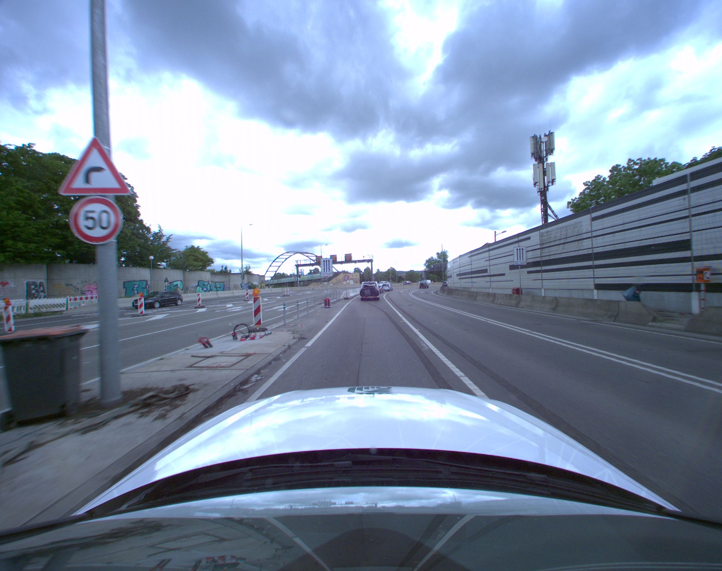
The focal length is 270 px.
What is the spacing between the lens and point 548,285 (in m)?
16.7

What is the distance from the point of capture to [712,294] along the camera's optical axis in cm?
874

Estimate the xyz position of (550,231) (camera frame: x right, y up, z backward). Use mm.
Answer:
(11163, 3132, -16368)

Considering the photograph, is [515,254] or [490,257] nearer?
[515,254]

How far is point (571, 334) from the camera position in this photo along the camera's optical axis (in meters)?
8.20

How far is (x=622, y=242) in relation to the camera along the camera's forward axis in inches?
461

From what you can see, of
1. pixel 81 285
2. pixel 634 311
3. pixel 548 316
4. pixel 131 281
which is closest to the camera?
pixel 634 311

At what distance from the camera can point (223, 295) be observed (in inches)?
1534

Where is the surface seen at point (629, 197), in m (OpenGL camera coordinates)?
(11.05, 3.56, -11.33)

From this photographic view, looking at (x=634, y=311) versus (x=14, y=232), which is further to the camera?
(x=14, y=232)

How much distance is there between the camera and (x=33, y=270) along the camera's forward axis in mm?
23484

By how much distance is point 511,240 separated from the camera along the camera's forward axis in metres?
20.8

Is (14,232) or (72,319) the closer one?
(72,319)

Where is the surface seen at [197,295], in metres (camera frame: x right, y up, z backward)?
(-21.11, -1.46, -33.89)

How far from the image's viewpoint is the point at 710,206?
28.5 feet

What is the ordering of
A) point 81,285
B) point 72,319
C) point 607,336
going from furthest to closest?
1. point 81,285
2. point 72,319
3. point 607,336

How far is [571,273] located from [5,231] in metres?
39.9

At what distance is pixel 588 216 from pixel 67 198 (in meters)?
18.1

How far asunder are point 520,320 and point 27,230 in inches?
1410

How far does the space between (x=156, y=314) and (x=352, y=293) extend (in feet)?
73.8

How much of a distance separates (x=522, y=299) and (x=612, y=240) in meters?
6.03

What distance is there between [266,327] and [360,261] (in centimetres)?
4718

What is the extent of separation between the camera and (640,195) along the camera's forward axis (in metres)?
10.9
